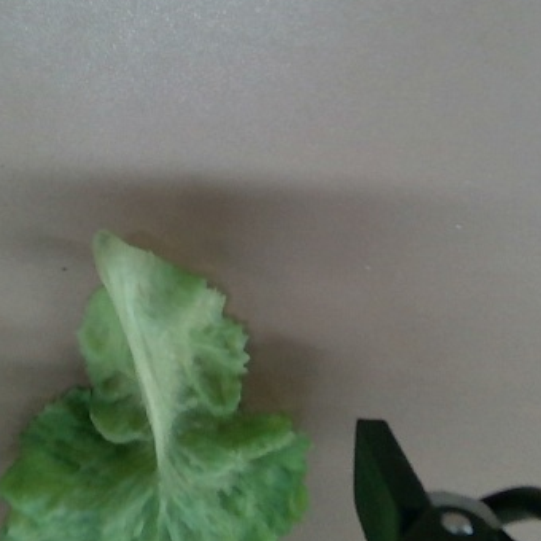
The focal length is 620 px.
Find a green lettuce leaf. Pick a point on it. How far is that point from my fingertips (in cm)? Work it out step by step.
Where the fingertips would meet: pixel (179, 431), depth: about 16.4 cm
Green lettuce leaf: pixel (140, 484), depth: about 22.2 cm
Forward = object depth - fingertip depth = 22.2 - 16.4 = 5.8 cm
Right of the fingertips: about -1.8 cm
Down from the fingertips: about 4.0 cm
Distance = sqrt(forward^2 + right^2 + down^2) = sqrt(5.8^2 + (-1.8)^2 + 4.0^2) = 7.3 cm
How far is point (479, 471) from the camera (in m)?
0.250
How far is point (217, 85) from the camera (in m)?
0.216
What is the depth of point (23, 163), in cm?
21.7
